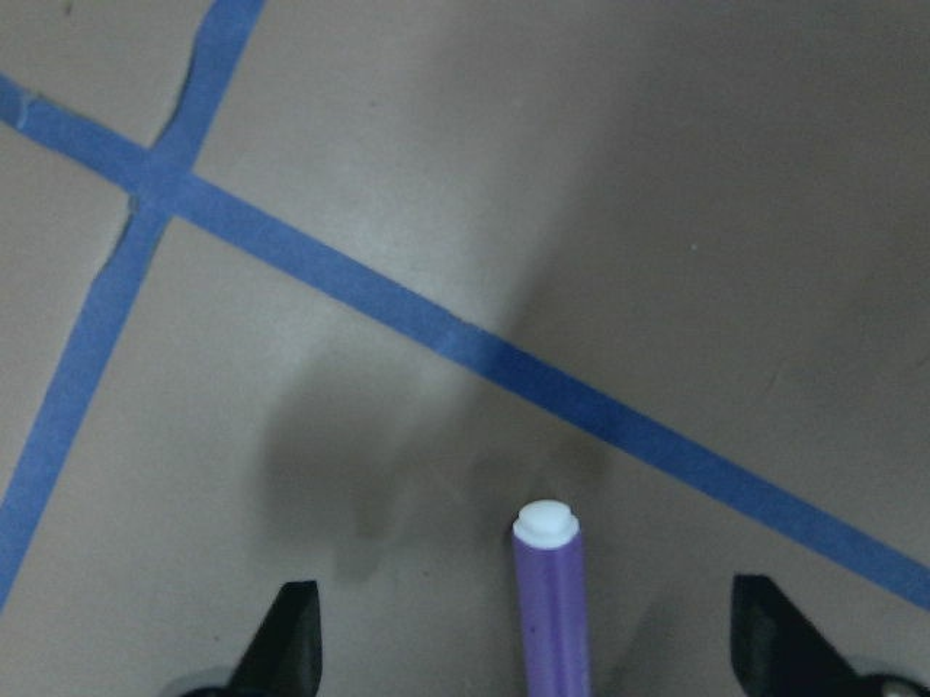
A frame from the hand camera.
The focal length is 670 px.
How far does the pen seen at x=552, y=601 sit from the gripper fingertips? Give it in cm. 0.8 cm
